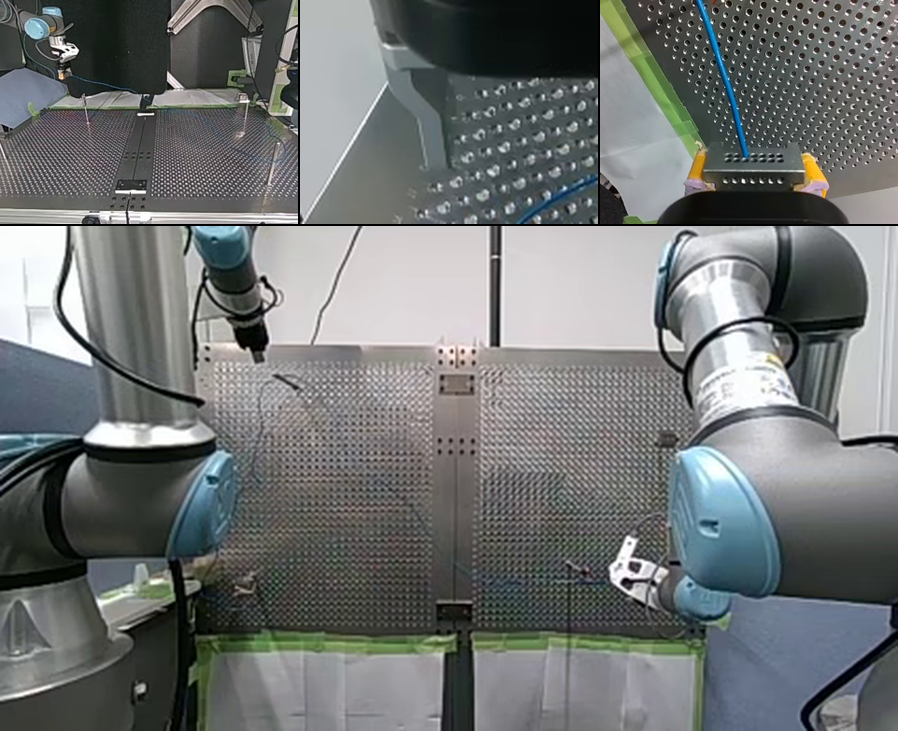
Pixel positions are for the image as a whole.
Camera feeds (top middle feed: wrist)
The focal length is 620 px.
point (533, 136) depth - 44.9 cm
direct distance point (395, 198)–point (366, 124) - 5.5 cm
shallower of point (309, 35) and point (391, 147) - point (391, 147)
